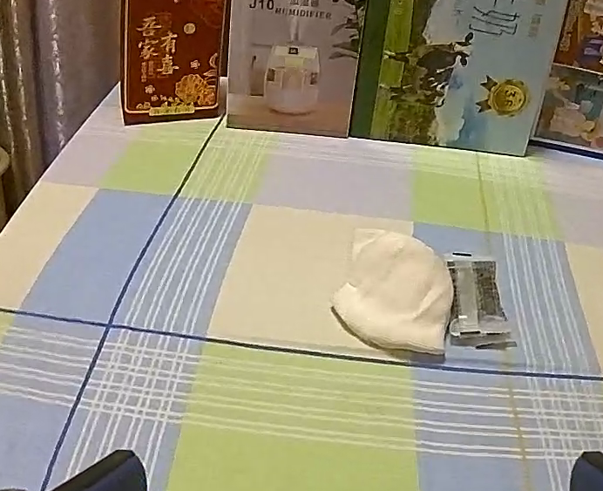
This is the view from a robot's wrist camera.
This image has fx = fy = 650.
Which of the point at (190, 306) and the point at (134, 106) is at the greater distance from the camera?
The point at (134, 106)
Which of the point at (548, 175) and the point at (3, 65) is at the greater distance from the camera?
The point at (3, 65)
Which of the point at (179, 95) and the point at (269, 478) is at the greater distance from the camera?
The point at (179, 95)
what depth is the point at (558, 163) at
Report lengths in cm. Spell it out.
Seventy centimetres
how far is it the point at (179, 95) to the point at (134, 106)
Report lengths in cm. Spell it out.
Five centimetres
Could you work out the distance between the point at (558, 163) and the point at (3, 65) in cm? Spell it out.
One hundred forty-three centimetres
